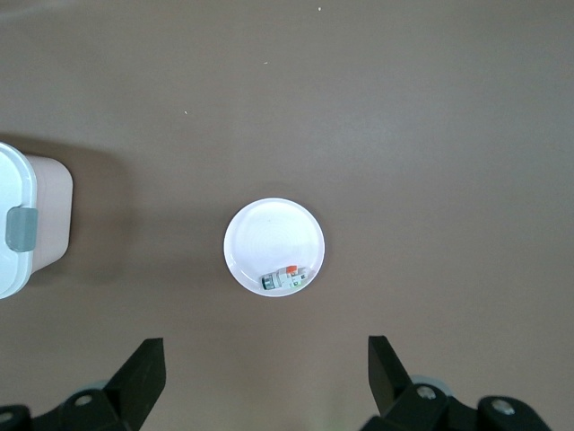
The surface at 83,321 sits 681 mm from the camera.
Measured from the camera, the surface at 404,236 is 645 mm away.
From the viewpoint of this photo, the surface at 78,350 is 690 mm away.
